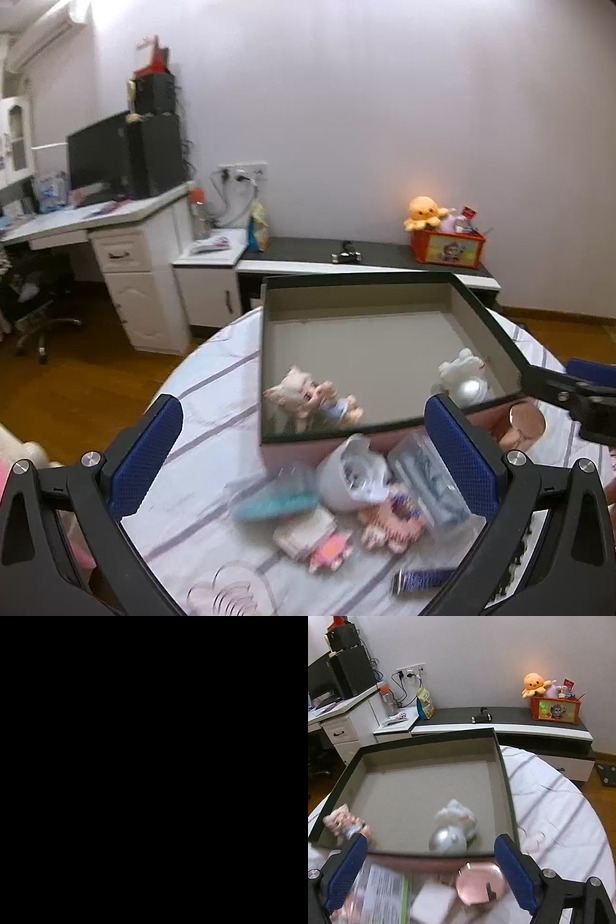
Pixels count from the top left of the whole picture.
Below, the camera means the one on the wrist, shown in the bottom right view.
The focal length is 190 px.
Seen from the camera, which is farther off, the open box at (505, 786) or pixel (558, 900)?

open box at (505, 786)

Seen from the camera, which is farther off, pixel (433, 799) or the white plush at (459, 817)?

pixel (433, 799)

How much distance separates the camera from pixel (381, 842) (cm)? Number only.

23.5

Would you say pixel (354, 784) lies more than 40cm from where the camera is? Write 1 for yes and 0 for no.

0

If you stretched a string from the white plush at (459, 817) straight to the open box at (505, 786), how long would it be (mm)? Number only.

74

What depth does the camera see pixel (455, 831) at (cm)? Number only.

19.2

